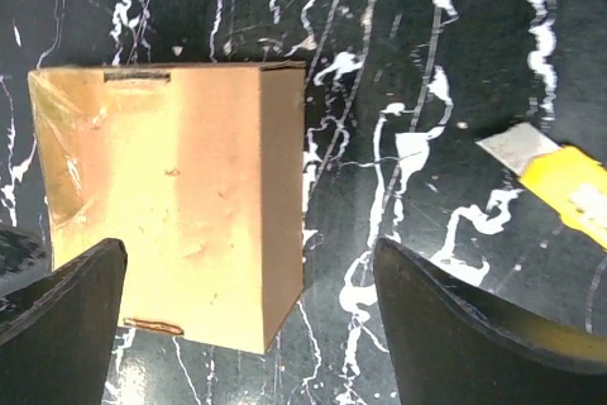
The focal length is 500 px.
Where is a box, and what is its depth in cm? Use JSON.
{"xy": [175, 161], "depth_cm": 19.0}
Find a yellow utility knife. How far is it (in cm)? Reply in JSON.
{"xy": [591, 199], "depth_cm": 18.8}
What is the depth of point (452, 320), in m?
0.090
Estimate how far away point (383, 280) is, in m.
0.137
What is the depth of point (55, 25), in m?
0.266
